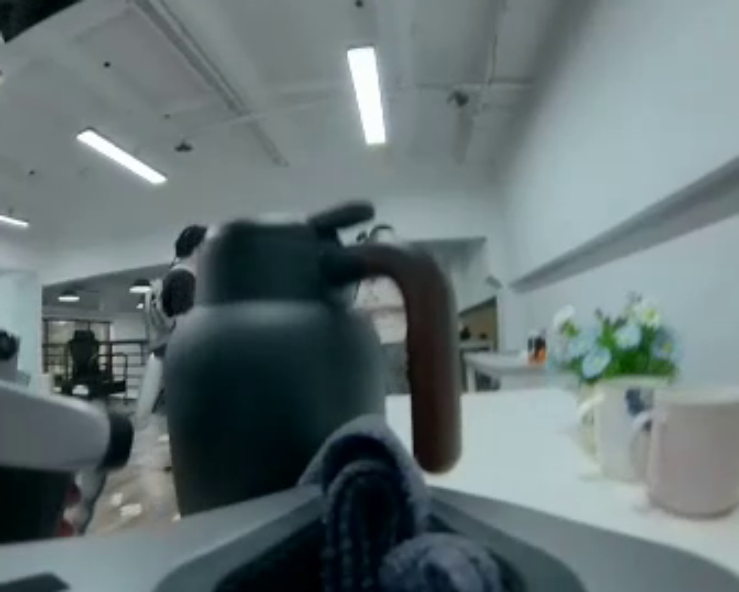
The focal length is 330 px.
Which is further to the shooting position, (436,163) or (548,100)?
(436,163)

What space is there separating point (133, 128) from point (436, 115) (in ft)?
12.464

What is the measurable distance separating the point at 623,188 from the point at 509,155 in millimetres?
2129

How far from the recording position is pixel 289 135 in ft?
13.425

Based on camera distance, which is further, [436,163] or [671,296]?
[436,163]

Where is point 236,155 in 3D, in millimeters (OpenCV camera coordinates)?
(-1914, -2061, 4480)

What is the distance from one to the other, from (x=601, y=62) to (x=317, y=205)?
12.195 ft

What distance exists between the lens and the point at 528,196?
3.126 meters

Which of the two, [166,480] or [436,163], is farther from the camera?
[436,163]

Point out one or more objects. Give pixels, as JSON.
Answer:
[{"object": "bunched cloth", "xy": [394, 584]}, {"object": "kettle", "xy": [269, 390]}]

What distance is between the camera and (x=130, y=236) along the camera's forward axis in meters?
4.642

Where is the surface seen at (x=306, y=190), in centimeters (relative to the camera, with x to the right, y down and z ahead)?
(-89.3, -152.1, 464.3)

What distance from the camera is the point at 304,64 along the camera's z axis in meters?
3.012

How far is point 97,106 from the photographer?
3045mm

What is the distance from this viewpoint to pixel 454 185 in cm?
441.5

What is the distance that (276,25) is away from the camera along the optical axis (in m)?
2.498

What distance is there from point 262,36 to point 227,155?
7.084 feet

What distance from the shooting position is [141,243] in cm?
461.7
